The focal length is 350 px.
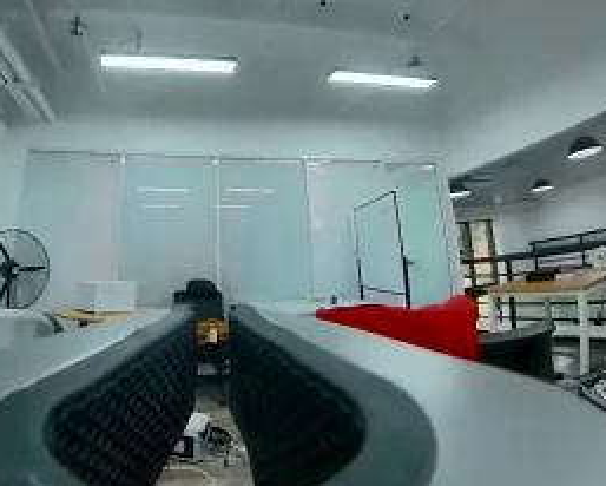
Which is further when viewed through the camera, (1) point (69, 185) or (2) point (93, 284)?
(1) point (69, 185)

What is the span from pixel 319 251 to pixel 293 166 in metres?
1.063

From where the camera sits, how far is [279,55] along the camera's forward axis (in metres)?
3.798

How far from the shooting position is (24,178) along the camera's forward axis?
3.156 metres

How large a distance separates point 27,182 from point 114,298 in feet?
5.845

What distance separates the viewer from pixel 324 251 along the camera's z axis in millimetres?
4447

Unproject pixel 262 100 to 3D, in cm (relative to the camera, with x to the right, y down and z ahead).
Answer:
(-45.6, -176.5, 421.5)

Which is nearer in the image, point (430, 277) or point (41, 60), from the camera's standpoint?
point (41, 60)

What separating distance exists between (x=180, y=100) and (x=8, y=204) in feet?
7.806

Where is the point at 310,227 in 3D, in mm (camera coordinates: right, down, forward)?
(87, -177, 4380)

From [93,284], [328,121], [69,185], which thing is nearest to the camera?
[93,284]

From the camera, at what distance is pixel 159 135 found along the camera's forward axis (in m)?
3.739

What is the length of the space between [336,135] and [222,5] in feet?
7.314

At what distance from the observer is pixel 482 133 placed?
4465 mm

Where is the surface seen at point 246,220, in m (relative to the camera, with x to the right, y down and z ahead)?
(-0.635, -0.241, 4.093)

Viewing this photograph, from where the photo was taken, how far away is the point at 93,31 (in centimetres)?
278.9

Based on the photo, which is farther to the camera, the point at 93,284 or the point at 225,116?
the point at 225,116

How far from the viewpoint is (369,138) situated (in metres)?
4.747

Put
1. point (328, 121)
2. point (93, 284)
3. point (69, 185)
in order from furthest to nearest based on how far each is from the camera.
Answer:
point (328, 121)
point (69, 185)
point (93, 284)

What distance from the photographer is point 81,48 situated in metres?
2.966

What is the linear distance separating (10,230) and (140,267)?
4.842ft

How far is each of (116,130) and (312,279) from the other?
9.478ft

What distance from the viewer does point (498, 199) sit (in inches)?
241.90
